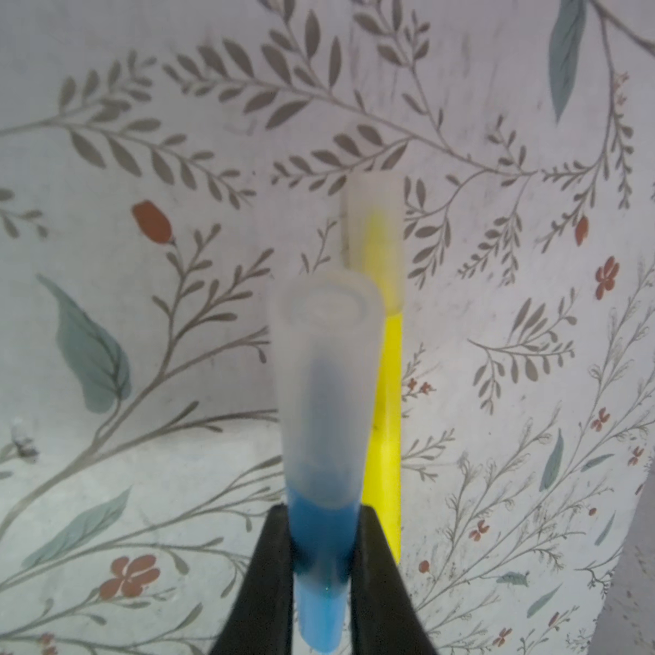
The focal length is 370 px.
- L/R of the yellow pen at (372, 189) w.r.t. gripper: right
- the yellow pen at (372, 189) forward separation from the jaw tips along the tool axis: 1.8 inches
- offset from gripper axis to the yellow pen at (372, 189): right by 0.6 inches, up by 2.8 inches
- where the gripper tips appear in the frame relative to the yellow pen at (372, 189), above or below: below
